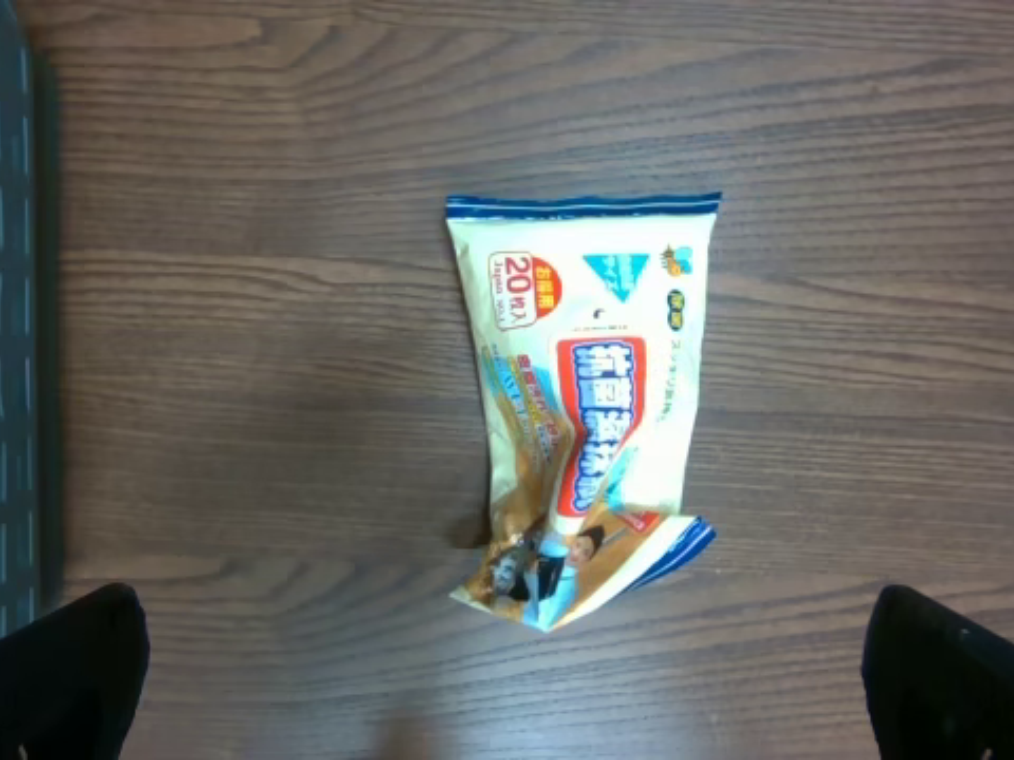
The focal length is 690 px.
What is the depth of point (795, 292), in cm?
36.6
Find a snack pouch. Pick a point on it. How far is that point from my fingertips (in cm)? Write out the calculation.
Where the fingertips would meet: pixel (485, 624), depth ≈ 9.5 cm
Snack pouch: pixel (581, 267), depth ≈ 32.8 cm
Forward = object depth - fingertip depth = 32.8 - 9.5 = 23.3 cm
Right of the fingertips ≈ 4.4 cm
Down from the fingertips ≈ -8.8 cm
Distance = √(forward² + right² + down²) = √(23.3² + 4.4² + (-8.8)²) = 25.3 cm
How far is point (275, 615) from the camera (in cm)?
36.8
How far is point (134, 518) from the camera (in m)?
0.36
